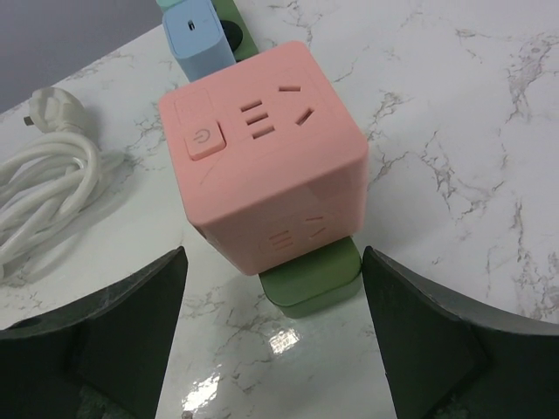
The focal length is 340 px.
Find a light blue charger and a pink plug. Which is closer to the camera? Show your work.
Light blue charger: at (196, 39), depth ≈ 16.5 cm
Pink plug: at (268, 148), depth ≈ 10.8 cm
Comparison: 10.8 < 16.5
Answer: pink plug
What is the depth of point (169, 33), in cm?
17.2
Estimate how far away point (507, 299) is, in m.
0.156
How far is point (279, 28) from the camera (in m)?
0.266
